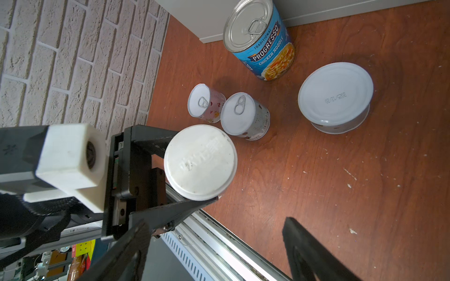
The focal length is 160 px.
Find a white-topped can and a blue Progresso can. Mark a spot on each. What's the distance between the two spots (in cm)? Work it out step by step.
White-topped can: pixel (246, 116), depth ≈ 27.6 cm
Blue Progresso can: pixel (256, 38), depth ≈ 22.5 cm
Offset in the image plane ≈ 9.8 cm
Depth offset = 27.6 - 22.5 = 5.1 cm
Straight-line distance = sqrt(offset in the image plane^2 + depth offset^2) = sqrt(9.8^2 + 5.1^2) = 11.0 cm
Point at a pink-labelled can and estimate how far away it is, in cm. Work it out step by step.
Position in the image: (205, 101)
Edges: (200, 118), (211, 88)
Span in pixels = sqrt((211 - 200)^2 + (118 - 88)^2) = 32 px
Actual span ≈ 6.7 cm
Depth = focal length * actual span / span in pixels = 160 * 6.7 / 32 = 33.5 cm
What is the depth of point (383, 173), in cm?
20.0
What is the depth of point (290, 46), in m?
0.27
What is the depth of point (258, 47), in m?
0.23
